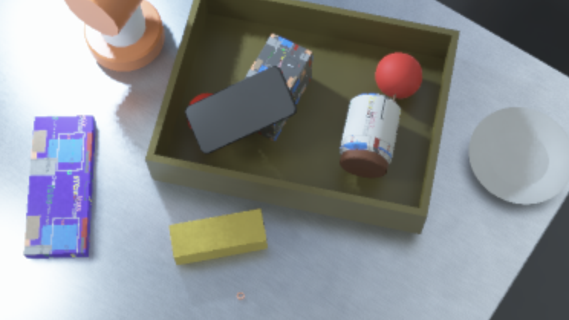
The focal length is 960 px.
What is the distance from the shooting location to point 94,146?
1.438 metres

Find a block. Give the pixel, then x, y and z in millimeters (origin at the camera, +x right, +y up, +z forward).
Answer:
(217, 236), at (-92, -107, 1347)

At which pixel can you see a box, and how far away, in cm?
[60,187], 139.6 cm

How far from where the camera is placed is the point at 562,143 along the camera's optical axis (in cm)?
142.0

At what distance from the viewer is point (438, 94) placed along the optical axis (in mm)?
1467

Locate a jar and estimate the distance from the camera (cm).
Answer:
(369,135), 135.9 cm

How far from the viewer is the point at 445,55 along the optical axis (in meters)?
1.482

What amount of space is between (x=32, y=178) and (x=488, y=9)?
1.548 meters

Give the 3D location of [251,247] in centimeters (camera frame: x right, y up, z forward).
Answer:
(-4.6, -12.3, 135.8)

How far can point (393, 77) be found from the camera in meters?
1.409

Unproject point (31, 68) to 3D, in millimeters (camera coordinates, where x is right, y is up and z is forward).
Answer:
(-388, 141, 1497)

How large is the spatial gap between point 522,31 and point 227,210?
1.417 metres

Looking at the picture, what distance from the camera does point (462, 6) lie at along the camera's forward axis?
2584 mm

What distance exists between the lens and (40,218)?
1.378 metres

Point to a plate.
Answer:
[522, 155]

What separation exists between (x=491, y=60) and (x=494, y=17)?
1.126 metres

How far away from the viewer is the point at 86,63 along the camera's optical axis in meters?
1.499
